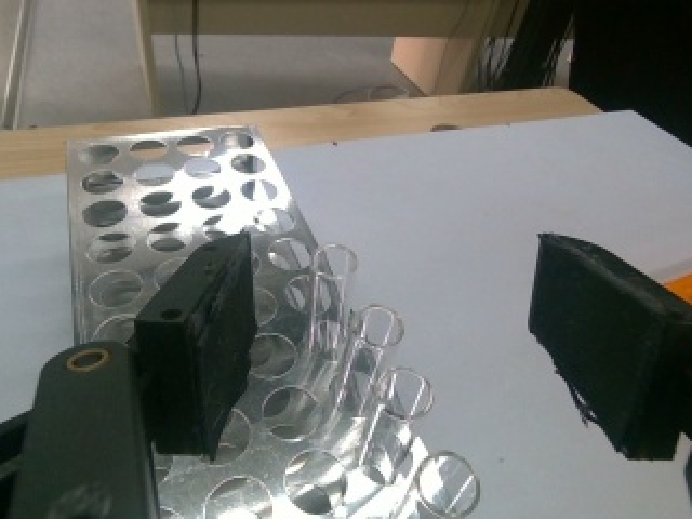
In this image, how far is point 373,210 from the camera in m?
0.354

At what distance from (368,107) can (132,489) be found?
1.663 ft

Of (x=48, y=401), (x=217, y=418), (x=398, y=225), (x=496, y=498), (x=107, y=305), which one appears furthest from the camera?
(x=398, y=225)

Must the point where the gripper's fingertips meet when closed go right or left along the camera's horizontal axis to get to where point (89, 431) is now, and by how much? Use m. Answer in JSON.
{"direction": "left", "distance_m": 0.040}

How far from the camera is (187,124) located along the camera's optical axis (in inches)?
17.15

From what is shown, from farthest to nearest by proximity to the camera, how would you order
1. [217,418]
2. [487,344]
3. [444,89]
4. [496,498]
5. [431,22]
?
[444,89], [431,22], [487,344], [496,498], [217,418]

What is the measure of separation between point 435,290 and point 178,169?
17.2 centimetres

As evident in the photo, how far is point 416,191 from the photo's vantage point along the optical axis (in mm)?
381

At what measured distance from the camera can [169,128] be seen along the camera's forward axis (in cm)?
42.7

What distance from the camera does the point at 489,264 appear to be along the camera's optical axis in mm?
331

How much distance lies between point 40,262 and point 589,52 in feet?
4.837

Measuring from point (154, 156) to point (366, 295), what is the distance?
145mm

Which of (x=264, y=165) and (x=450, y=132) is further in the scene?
(x=450, y=132)

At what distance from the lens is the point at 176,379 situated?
7.2 centimetres

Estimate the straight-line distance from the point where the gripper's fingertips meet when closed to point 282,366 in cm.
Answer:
7.3

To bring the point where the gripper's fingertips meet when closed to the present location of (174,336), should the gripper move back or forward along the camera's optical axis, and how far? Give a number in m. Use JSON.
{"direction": "back", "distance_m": 0.041}

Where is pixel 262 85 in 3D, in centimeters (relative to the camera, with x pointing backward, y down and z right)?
(-191.5, -71.2, -34.0)

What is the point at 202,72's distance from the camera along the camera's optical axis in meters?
1.923

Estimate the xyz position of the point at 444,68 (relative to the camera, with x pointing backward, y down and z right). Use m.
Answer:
(-1.871, -0.765, 0.393)

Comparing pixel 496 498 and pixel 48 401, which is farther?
pixel 496 498

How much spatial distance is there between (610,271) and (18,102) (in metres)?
1.982

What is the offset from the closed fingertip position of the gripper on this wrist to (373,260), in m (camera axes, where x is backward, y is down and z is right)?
(-0.206, -0.001, 0.008)

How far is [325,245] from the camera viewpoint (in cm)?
30.9

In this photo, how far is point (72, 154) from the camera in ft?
0.770

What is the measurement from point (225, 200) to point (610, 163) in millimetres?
406

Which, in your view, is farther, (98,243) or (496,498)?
(496,498)

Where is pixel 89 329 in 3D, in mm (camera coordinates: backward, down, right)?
(-166, 25, -91)
